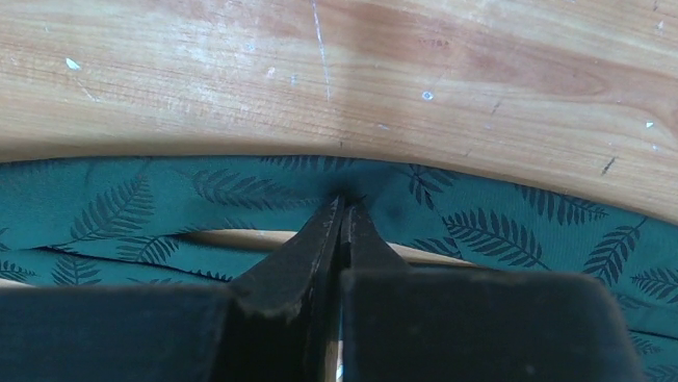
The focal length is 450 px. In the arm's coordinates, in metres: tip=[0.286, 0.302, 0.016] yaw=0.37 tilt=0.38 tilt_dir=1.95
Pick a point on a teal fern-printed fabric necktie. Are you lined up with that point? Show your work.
Teal fern-printed fabric necktie: pixel (52, 222)
Spot straight below the gripper: (344, 202)
Error right in the picture ≈ -0.098 m
Error up in the picture ≈ -0.004 m
Picture right, in the arm's axes = (cos(yaw), sin(yaw)) = (cos(0.37), sin(0.37)) = (0.932, 0.362)
Picture up, in the arm's axes = (-sin(yaw), cos(yaw)) = (-0.362, 0.932)
Move = error right · picture right + error up · picture up = -0.098 · (0.932, 0.362) + (-0.004) · (-0.362, 0.932) = (-0.090, -0.039) m
Goal = tip + move = (0.286, 0.302) + (-0.090, -0.039) = (0.196, 0.263) m
Distance to move = √((-0.090)² + (-0.039)²) = 0.098 m
Lined up (within 0.02 m)? 0.098 ≥ 0.02, so no
